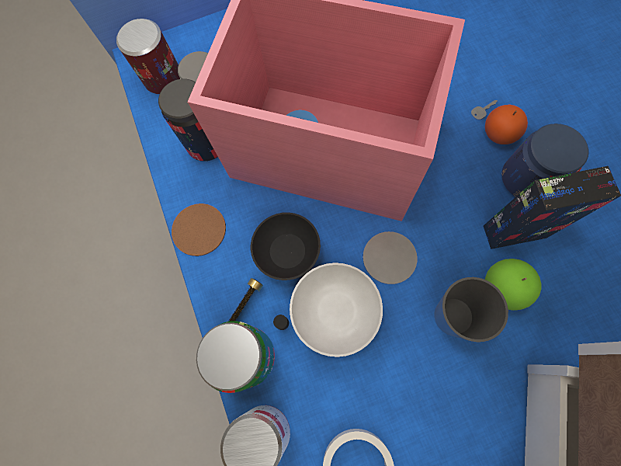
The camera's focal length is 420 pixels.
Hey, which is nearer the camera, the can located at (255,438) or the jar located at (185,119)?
can
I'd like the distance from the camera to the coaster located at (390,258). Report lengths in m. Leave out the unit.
0.658
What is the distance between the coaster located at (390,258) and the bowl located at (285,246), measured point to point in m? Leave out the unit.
0.168
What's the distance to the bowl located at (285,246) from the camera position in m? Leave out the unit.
0.672
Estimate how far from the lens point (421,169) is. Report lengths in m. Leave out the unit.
0.499
